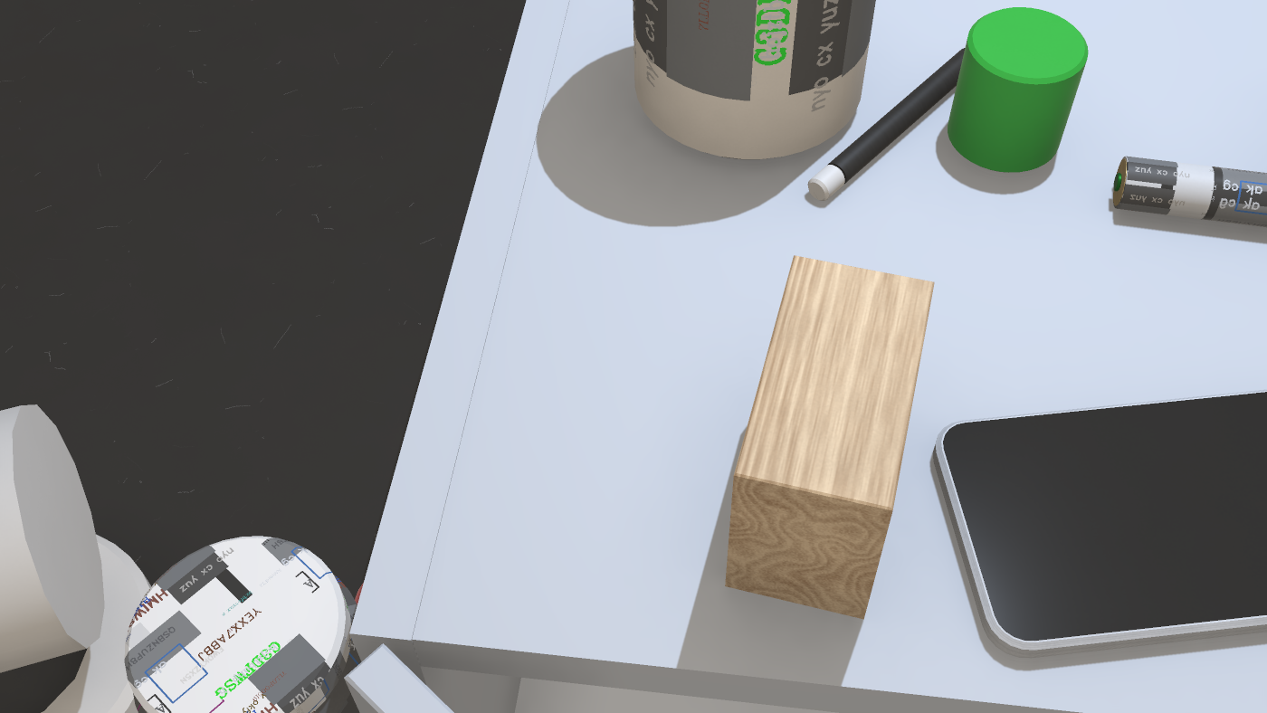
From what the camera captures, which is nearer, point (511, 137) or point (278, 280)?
point (511, 137)

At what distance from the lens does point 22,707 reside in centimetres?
53.4

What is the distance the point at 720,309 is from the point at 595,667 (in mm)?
131

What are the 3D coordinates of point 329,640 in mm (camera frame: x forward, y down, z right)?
(438, 95, -101)

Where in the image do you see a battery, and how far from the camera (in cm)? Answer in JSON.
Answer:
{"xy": [1191, 191], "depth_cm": 44.4}

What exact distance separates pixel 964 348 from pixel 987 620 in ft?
0.328

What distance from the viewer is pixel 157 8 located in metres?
0.885

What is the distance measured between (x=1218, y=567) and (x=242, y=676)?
0.302 m

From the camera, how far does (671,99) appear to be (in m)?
0.464

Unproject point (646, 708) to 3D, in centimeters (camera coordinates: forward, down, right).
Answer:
(55.8, 15.0, 0.6)

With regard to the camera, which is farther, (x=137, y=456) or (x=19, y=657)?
(x=137, y=456)

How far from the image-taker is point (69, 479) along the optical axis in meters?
0.536

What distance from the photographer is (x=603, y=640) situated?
1.195 feet

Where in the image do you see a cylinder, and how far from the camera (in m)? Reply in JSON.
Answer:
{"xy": [1015, 89], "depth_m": 0.442}

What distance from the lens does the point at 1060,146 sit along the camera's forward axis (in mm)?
481

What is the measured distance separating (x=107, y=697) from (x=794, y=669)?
32.9 centimetres

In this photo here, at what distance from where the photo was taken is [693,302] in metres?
0.438

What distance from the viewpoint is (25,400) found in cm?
68.6

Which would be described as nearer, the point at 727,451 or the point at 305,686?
the point at 727,451
